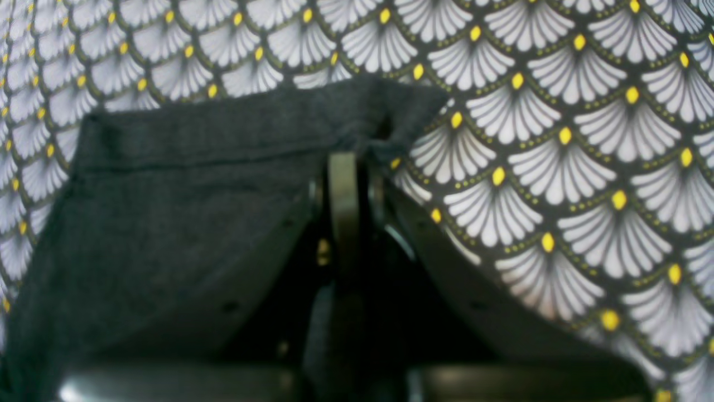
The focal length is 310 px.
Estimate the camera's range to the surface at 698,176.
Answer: The surface at 698,176 sits about 0.10 meters away.
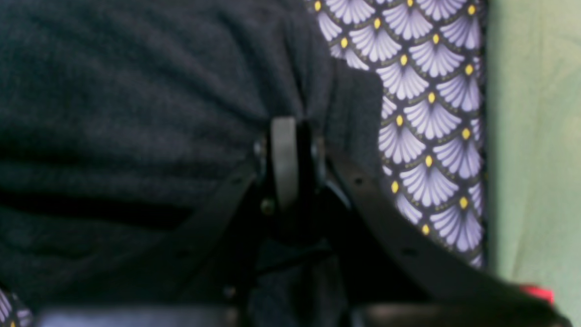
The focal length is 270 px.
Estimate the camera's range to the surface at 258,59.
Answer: The surface at 258,59 sits about 0.13 meters away.
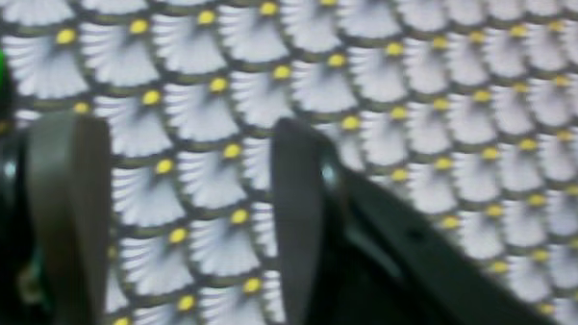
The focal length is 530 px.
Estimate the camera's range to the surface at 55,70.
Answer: The surface at 55,70 sits about 0.18 meters away.
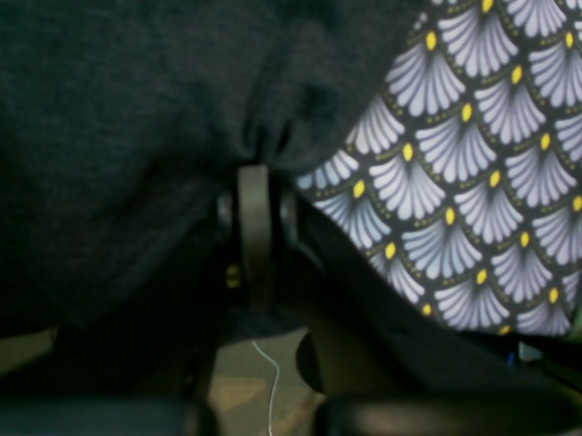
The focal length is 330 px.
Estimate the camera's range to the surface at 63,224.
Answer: The surface at 63,224 sits about 0.09 meters away.
